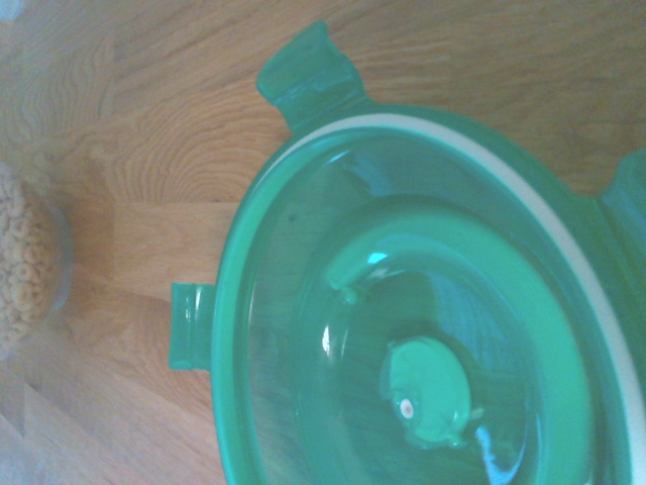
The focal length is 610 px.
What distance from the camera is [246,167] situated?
0.824ft

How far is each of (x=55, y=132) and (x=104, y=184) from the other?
0.10m

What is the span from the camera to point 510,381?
15.5 cm

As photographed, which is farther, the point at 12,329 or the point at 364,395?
the point at 12,329

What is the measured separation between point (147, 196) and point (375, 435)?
0.19 m

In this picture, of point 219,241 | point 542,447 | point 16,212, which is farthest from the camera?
point 16,212

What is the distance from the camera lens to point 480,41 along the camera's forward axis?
16.2 cm

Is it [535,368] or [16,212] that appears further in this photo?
[16,212]

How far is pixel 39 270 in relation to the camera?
383mm

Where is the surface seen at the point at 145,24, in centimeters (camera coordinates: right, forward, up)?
(-9.3, 32.3, 11.1)

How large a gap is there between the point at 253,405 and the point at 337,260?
0.08m

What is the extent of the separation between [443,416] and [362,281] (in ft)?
0.15

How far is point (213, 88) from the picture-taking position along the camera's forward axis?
10.65 inches

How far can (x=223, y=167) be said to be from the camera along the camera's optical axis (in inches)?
10.43

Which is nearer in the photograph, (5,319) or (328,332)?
(328,332)

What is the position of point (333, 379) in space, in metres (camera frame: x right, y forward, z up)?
(0.003, 0.207, -0.048)

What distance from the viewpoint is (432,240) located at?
16.7 cm

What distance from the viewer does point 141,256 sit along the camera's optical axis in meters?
0.33

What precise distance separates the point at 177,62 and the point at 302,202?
13.5 centimetres

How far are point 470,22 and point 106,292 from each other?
0.28 meters

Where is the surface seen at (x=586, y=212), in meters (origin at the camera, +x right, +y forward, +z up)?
(0.059, 0.138, 0.005)

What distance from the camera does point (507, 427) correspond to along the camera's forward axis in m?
0.16

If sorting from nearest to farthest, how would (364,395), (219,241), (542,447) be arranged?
1. (542,447)
2. (364,395)
3. (219,241)
